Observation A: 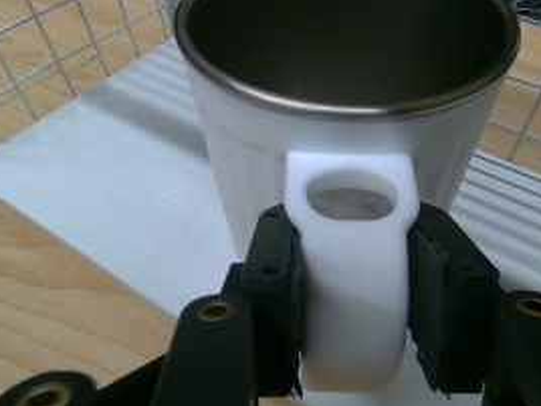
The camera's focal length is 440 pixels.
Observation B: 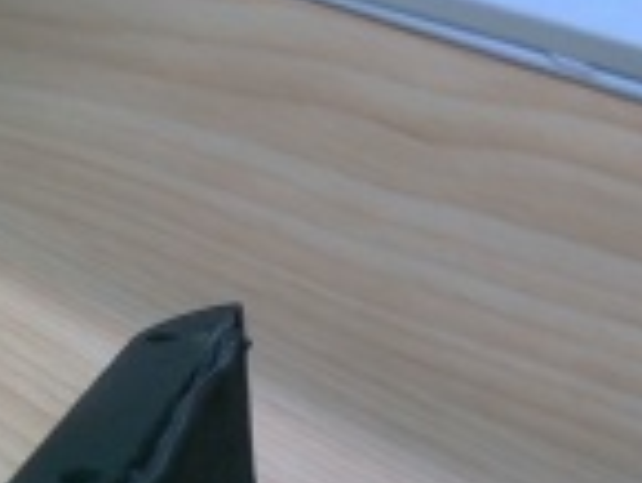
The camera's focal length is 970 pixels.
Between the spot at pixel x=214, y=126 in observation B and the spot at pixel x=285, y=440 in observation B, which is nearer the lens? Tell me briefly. It's the spot at pixel x=285, y=440 in observation B.
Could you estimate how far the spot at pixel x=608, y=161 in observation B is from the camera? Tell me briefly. The depth is 20.6cm.
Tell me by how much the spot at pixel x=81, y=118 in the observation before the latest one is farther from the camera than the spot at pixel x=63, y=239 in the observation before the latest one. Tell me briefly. Roughly 5.7cm.
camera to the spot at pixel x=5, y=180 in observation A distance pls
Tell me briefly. Estimated at 22.8cm.
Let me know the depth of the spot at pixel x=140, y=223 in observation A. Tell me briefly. About 20.3cm from the camera.
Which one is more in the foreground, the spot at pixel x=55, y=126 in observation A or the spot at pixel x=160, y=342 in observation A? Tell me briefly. The spot at pixel x=160, y=342 in observation A, by the look of it.
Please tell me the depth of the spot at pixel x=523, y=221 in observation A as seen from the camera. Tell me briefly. It's about 19.1cm away.
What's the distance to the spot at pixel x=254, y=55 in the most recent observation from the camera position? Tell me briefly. 24.7cm.
